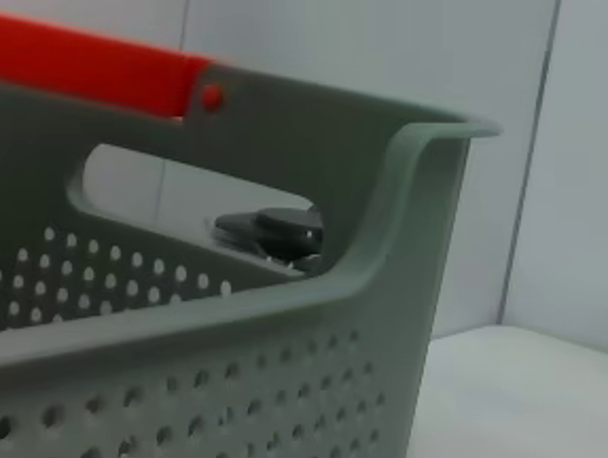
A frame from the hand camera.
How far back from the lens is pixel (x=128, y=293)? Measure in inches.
about 18.3 in
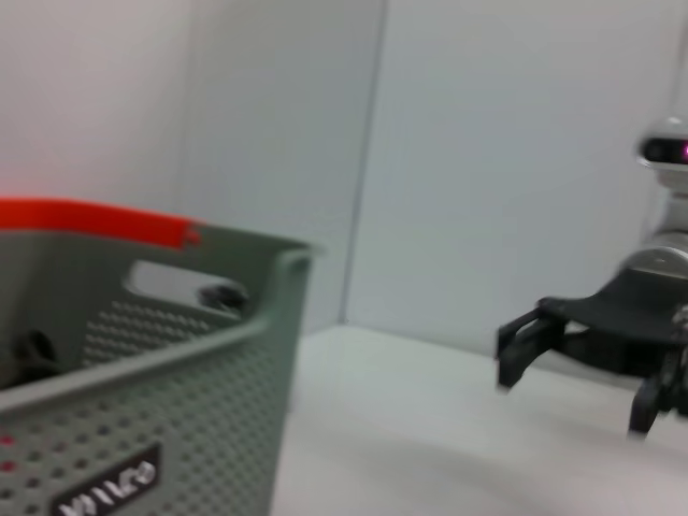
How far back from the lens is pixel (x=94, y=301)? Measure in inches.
about 20.0 in
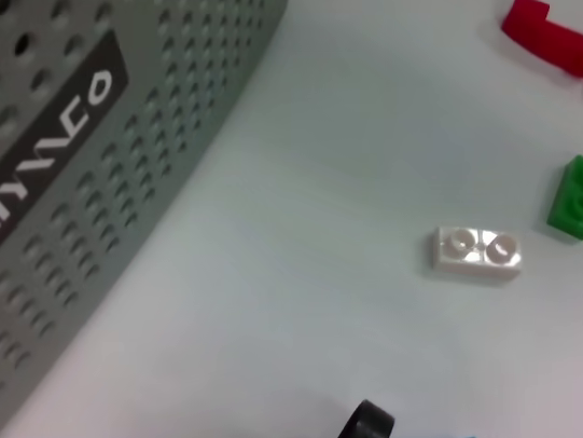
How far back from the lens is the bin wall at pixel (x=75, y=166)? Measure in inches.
about 6.2 in
